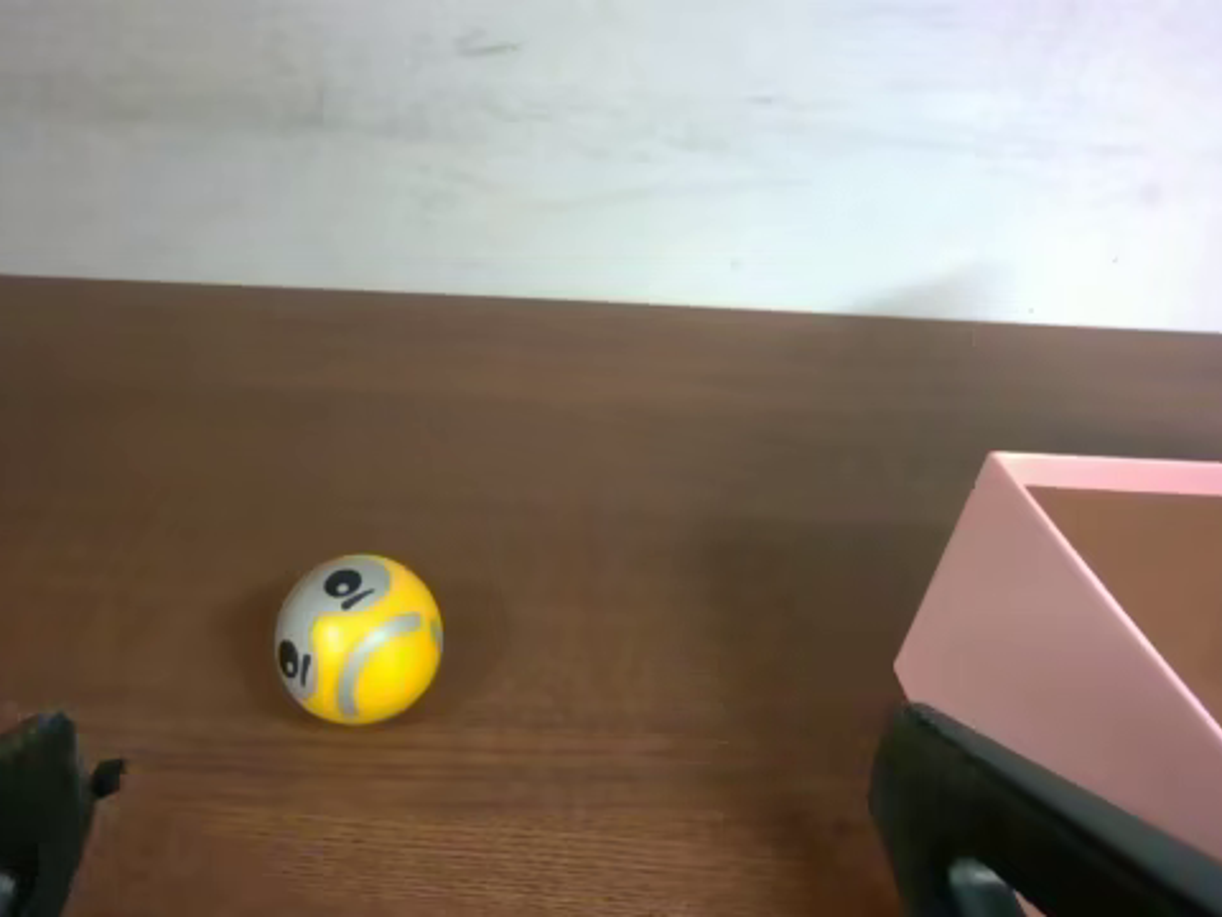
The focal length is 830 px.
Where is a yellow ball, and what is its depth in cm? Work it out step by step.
Position in the image: (360, 620)
Edge pixels: (358, 556), (358, 724)
Apparent size = 724 - 556 = 168 px
Actual size ≈ 5.7 cm
Depth = focal length * actual size / apparent size = 830 * 5.7 / 168 = 28.2 cm
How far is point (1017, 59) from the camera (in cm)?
51.6
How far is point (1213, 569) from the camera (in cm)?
28.4
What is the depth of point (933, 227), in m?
0.575
